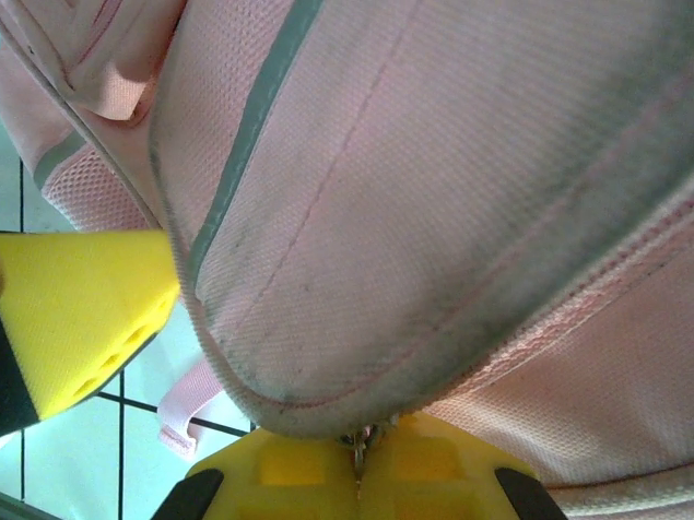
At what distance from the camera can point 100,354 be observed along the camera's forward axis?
118 mm

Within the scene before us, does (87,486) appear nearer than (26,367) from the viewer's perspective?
No

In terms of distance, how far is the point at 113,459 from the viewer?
27.7 centimetres

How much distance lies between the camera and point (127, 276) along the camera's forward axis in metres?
0.117

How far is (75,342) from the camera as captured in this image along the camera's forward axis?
0.117 m

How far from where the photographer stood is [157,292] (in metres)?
0.118

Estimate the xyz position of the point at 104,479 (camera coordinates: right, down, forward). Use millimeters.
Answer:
(-161, 145, 281)

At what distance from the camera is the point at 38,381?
0.384ft

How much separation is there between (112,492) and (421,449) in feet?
0.962

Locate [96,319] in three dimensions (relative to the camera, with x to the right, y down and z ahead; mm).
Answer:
(-68, 16, 117)

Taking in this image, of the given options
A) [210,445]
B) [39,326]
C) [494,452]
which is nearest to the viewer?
[494,452]

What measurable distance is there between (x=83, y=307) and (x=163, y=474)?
19.1cm

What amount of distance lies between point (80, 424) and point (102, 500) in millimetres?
53

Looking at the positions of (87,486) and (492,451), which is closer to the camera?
(492,451)

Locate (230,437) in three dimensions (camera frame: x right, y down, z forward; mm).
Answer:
(-65, 99, 239)

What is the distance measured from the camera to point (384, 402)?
0.232 feet

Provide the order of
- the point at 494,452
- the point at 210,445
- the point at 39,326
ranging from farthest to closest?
1. the point at 210,445
2. the point at 39,326
3. the point at 494,452

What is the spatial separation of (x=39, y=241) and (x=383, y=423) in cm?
10.5

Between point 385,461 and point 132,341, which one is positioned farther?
point 132,341

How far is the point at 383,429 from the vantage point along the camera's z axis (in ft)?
0.243

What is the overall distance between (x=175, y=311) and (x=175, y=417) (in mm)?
63

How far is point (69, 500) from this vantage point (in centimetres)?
29.6
